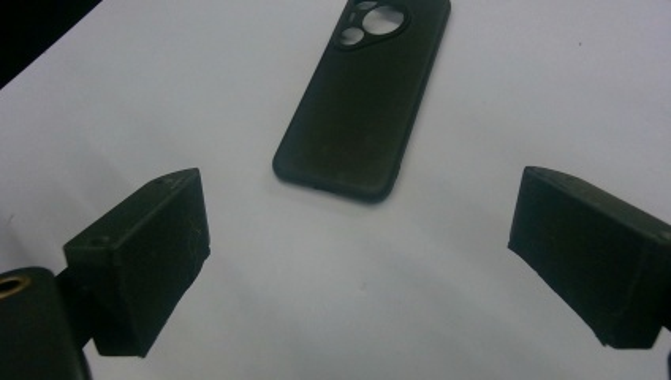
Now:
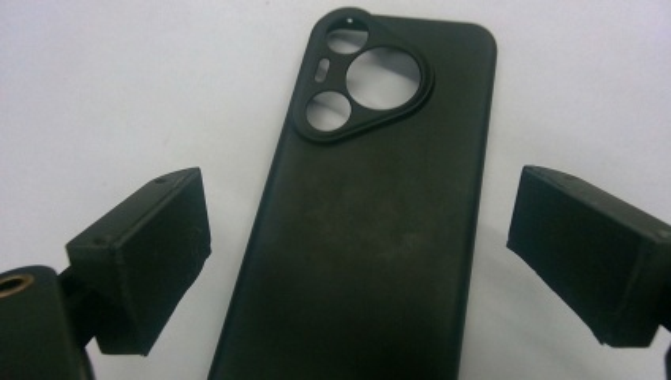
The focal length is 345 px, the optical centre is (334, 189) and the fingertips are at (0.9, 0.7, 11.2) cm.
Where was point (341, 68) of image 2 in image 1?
[361, 16]
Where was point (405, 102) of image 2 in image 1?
[395, 33]
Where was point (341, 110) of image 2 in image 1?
[358, 36]
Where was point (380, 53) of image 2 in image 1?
[384, 11]
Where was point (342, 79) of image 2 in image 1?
[361, 21]
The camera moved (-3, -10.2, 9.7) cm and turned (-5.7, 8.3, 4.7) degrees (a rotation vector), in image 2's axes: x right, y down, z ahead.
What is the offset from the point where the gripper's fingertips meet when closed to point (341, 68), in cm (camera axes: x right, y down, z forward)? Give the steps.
In image 1: (361, 16)
Lens distortion: small
With the camera's turn undone = (361, 16) rotated by (5.7, -8.3, -4.7) degrees = (294, -29)
Disparity in y = -29 - 68 = -97 px
Pixels from centre = -29 - 189 = -218 px
Depth = (focal length * move down - pixels from centre * move ahead) / disparity = (345 * (-10.2) - (-218) * 9.7) / (-97) = (-3519 - (-2114.6)) / (-97) = -1404.4 / (-97) = 14.5 cm
Right of the camera = (x - centre x) * depth / focal length = (341 - 334) * 14.5 / 345 = 0.3 cm
Down from the camera = (y - centre y) * depth / focal length = (68 - 189) * 14.5 / 345 = -5.1 cm
From the fingertips = (right, down, depth) - fingertips = (0.3, -5.1, 14.5) - (0.9, 0.7, 11.2) = (-0.6, -5.8, 3.3) cm
Would the fingertips close on that exact spot? no
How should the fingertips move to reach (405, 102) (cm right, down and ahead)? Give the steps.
In image 1: (395, 33)
Lens distortion: small
With the camera's turn undone = (395, 33) rotated by (5.7, -8.3, -4.7) degrees = (331, -11)
Disparity in y = -11 - 102 = -113 px
Pixels from centre = -11 - 189 = -200 px
Depth = (focal length * move down - pixels from centre * move ahead) / disparity = (345 * (-10.2) - (-200) * 9.7) / (-113) = (-3519 - (-1940)) / (-113) = -1579 / (-113) = 14.0 cm
Right of the camera = (x - centre x) * depth / focal length = (405 - 334) * 14.0 / 345 = 2.9 cm
Down from the camera = (y - centre y) * depth / focal length = (102 - 189) * 14.0 / 345 = -3.5 cm
From the fingertips = (right, down, depth) - fingertips = (2.9, -3.5, 14.0) - (0.9, 0.7, 11.2) = (2.0, -4.2, 2.8) cm
Would the fingertips close on that exact spot? no
